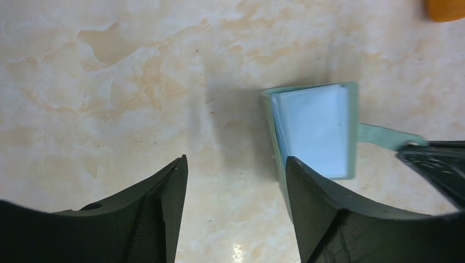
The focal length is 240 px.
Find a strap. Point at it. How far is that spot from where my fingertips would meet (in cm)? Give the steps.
Where the fingertips would meet: at (236, 162), depth ~ 14.9 cm
Strap: at (391, 139), depth ~ 21.9 cm
Ahead = object depth - fingertip depth = 21.9 - 14.9 = 7.0 cm
Right of the fingertips ~ 14.5 cm
Down from the fingertips ~ -1.2 cm
Straight-line distance = sqrt(ahead**2 + right**2 + down**2) = sqrt(7.0**2 + 14.5**2 + (-1.2)**2) = 16.1 cm
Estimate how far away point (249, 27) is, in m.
0.218
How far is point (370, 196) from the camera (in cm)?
31.8
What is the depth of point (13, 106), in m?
0.171
